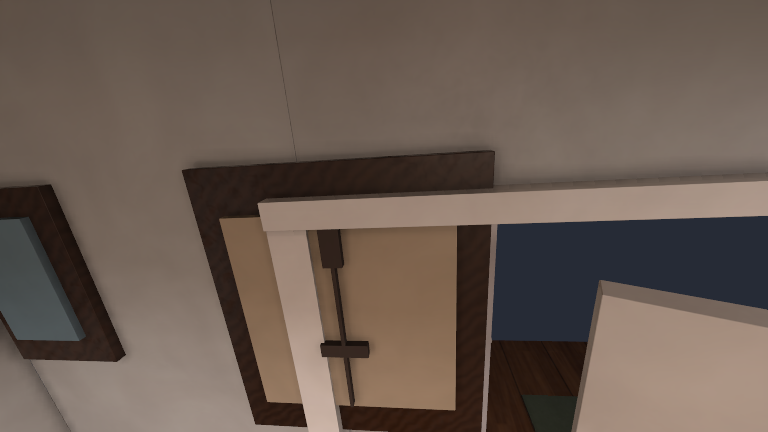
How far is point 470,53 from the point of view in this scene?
1.872ft

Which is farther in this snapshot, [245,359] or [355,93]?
[245,359]

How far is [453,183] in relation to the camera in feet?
2.053

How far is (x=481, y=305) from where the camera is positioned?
715mm

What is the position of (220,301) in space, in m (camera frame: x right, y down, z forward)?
(-0.460, 0.240, 0.795)

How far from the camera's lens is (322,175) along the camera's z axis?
65.1 cm

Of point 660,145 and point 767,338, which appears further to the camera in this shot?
point 660,145

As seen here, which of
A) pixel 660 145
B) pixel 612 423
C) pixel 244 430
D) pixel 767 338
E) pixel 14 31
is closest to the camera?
pixel 767 338

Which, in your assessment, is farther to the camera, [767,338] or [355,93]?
[355,93]

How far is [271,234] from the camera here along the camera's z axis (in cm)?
67.8

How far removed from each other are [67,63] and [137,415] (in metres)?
1.163

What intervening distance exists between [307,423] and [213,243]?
61.9 centimetres

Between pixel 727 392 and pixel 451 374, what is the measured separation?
1.683 feet

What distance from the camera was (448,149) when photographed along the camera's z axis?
2.077 ft

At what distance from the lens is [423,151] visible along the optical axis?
640 mm

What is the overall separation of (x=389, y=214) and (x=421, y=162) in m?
0.134

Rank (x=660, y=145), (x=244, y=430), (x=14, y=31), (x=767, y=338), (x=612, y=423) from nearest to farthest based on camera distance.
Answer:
1. (x=767, y=338)
2. (x=612, y=423)
3. (x=660, y=145)
4. (x=14, y=31)
5. (x=244, y=430)

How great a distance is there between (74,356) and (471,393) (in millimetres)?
1272

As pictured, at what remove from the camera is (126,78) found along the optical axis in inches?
25.86

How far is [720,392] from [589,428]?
203mm

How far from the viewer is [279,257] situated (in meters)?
0.696

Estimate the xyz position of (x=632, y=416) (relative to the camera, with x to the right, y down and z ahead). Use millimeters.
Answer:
(404, 326, 460)

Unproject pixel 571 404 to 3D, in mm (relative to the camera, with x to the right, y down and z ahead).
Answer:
(1514, 1522, 2283)
